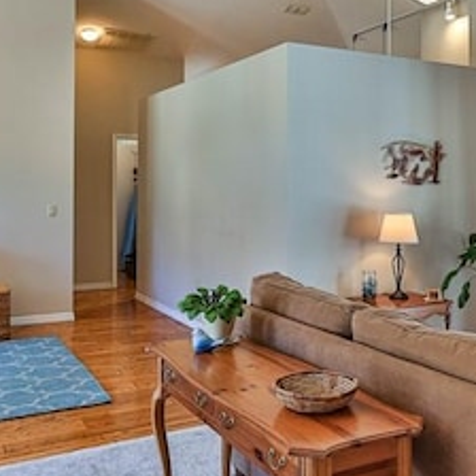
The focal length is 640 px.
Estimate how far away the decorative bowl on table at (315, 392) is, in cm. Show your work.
Endpoints: (273, 393), (357, 389)
Real size ≈ 25.3 cm
Size in the image = √((357 − 273)² + (393 − 389)²) = 84 px
Depth = focal length × real size / size in the image = 640 × 25.3 / 84 = 192.8 cm
